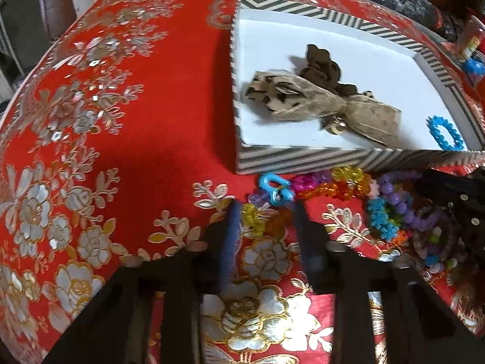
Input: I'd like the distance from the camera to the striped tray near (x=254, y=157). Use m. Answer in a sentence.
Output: The striped tray near (x=254, y=157) sits 0.119 m from the camera.
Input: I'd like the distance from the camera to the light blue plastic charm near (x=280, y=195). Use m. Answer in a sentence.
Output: The light blue plastic charm near (x=280, y=195) sits 0.134 m from the camera.
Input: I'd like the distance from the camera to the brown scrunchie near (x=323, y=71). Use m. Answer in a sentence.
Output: The brown scrunchie near (x=323, y=71) sits 0.184 m from the camera.
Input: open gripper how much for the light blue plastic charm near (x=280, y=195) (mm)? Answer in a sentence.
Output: A grasp on the light blue plastic charm near (x=280, y=195) requires a jaw opening of about 15 mm.
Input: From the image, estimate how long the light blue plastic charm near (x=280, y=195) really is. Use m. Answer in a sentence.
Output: The longest visible dimension of the light blue plastic charm near (x=280, y=195) is 0.022 m.
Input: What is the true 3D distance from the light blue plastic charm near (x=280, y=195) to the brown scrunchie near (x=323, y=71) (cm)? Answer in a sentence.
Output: distance from the light blue plastic charm near (x=280, y=195) to the brown scrunchie near (x=323, y=71) is roughly 12.0 cm
